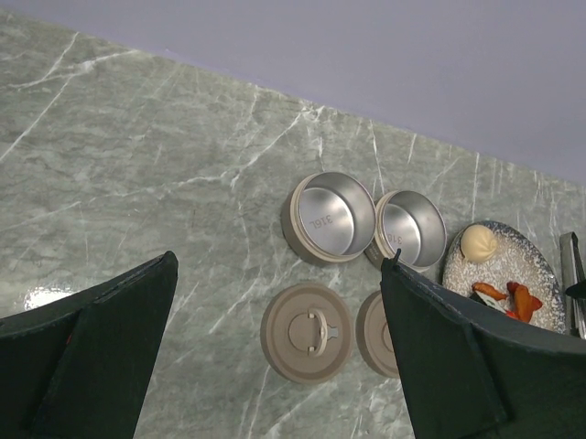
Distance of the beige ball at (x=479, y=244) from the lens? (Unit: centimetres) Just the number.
53.6
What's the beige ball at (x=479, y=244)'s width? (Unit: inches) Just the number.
2.1
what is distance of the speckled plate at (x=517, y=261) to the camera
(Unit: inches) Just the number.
24.2
